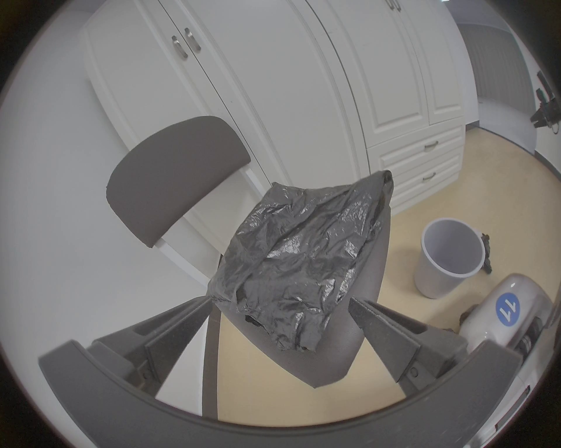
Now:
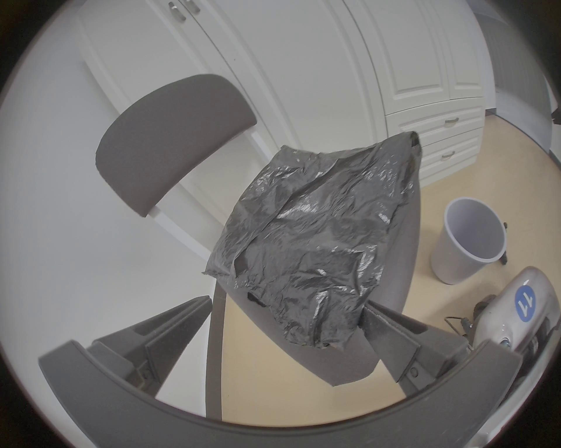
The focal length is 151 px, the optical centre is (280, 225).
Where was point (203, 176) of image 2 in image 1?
[201, 206]
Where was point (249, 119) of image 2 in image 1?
[244, 159]
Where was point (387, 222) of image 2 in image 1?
[354, 257]
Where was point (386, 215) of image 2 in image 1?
[354, 251]
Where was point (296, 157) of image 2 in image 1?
[285, 193]
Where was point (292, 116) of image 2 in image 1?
[282, 154]
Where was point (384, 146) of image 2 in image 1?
[358, 188]
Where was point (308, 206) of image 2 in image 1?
[291, 248]
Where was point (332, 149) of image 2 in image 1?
[318, 181]
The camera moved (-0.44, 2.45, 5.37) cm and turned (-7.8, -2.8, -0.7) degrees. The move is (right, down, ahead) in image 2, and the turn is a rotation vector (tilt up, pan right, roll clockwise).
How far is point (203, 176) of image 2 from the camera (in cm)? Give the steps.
Same point in image 1: (201, 206)
Lens distortion: too large to triangulate
Estimated depth ~ 52.1 cm
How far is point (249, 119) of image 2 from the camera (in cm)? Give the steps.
Same point in image 1: (244, 159)
Lens distortion: too large to triangulate
Estimated depth ~ 35.8 cm
